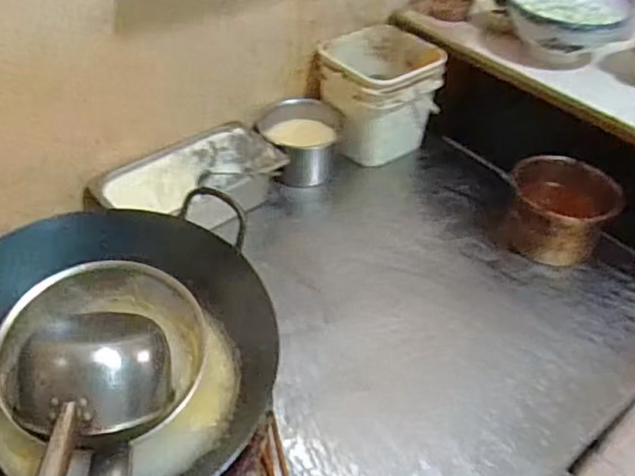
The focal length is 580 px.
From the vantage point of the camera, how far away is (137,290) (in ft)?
2.424

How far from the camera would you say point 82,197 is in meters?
1.007

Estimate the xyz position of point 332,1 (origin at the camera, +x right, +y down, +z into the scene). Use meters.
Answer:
(0.028, -0.467, 1.148)

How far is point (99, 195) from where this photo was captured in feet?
3.245

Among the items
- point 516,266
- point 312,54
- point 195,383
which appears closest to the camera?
point 195,383

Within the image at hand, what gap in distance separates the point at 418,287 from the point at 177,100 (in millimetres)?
543

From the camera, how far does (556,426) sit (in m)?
0.822

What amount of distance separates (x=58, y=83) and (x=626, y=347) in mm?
980

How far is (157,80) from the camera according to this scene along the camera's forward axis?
1005mm

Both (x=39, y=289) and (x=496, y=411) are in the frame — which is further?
(x=496, y=411)

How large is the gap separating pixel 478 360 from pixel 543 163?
15.01 inches

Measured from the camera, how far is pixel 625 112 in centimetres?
109.6

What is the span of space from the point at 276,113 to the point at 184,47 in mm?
266

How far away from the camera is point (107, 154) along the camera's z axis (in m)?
1.018

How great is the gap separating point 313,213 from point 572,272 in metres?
0.468

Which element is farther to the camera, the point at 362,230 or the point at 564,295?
the point at 362,230

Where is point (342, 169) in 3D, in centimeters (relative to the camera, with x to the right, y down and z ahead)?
(5.2, -14.2, 121.0)

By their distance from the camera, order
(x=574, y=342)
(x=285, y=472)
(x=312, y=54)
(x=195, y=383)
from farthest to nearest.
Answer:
1. (x=312, y=54)
2. (x=574, y=342)
3. (x=285, y=472)
4. (x=195, y=383)

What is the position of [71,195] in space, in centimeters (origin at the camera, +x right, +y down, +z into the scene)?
(-43.2, -7.5, 100.6)

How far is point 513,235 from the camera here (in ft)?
3.460

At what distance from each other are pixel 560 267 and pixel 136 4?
0.828 metres

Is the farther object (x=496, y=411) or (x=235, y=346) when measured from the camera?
(x=496, y=411)

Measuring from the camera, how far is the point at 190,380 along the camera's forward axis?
66.5 cm
